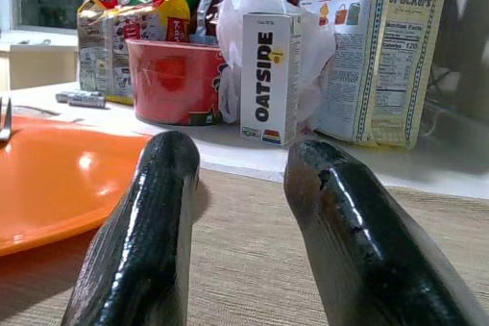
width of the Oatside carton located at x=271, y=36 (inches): 2
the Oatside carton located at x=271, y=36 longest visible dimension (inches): 5
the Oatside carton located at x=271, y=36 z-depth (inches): 13
